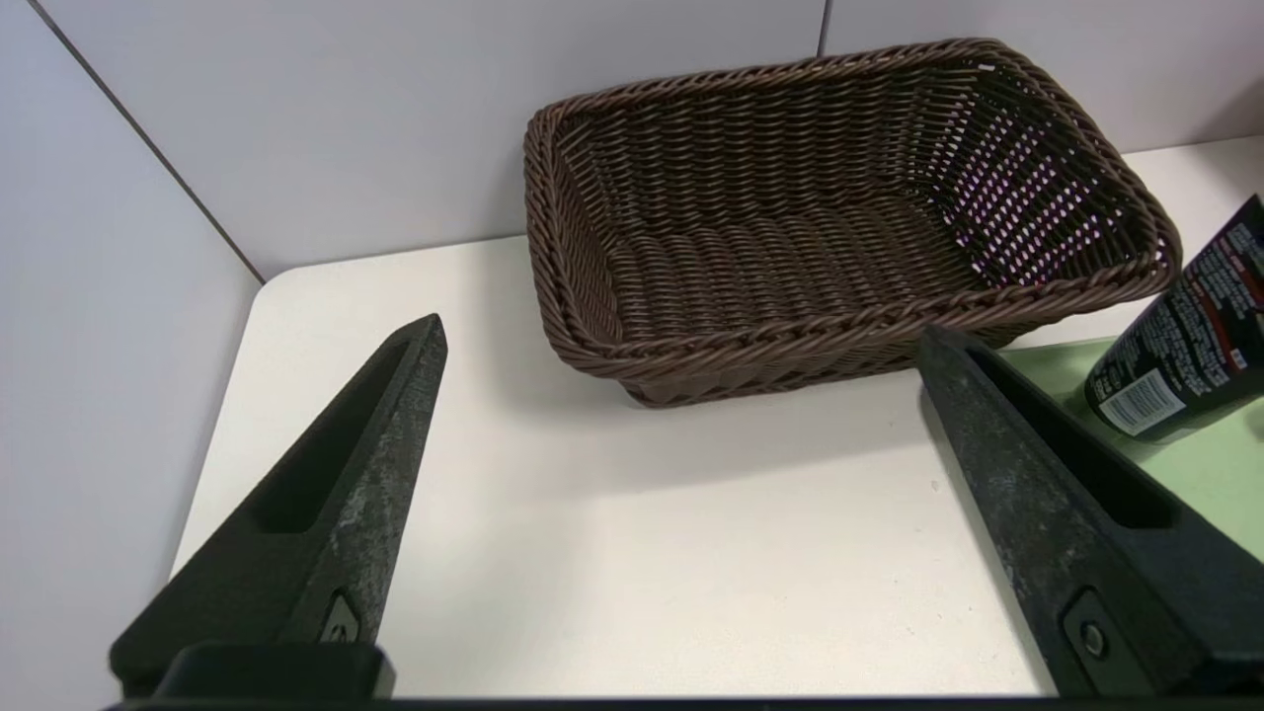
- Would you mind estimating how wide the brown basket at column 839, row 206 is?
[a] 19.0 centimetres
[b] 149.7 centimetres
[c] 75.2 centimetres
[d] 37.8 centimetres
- [a] 19.0 centimetres
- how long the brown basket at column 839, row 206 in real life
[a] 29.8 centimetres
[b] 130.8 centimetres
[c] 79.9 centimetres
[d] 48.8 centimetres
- [a] 29.8 centimetres
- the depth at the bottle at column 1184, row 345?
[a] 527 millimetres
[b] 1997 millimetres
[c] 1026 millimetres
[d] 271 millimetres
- [d] 271 millimetres
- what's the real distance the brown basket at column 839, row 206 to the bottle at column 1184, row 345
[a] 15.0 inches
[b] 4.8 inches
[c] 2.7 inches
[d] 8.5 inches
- [d] 8.5 inches
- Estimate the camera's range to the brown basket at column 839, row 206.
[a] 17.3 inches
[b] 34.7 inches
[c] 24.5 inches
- [a] 17.3 inches
